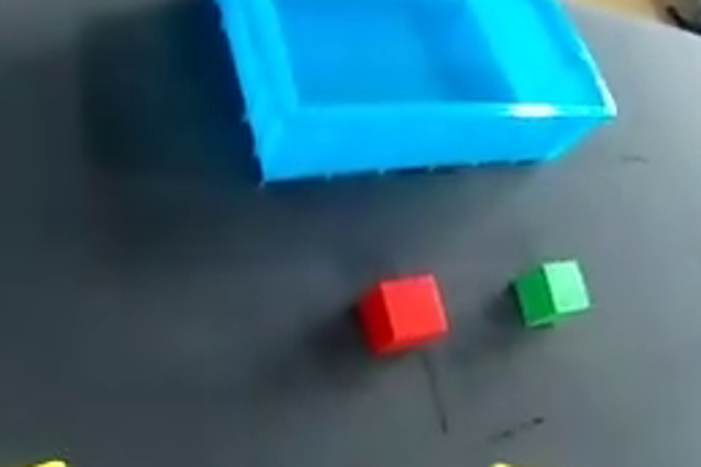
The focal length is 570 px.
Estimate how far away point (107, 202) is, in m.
0.28
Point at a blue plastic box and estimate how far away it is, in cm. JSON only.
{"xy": [403, 42], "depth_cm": 37.1}
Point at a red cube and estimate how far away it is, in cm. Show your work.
Pixel: (403, 319)
Edges: (362, 323), (441, 303)
Size in pixels = √((441 − 362)² + (323 − 303)²) = 81 px
True size ≈ 4.1 cm
Depth = focal length × true size ÷ size in pixels = 570 × 4.1 ÷ 81 = 28.9 cm
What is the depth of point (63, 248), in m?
0.27
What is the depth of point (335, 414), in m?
0.27
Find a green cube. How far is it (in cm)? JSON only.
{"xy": [550, 291], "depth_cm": 29.6}
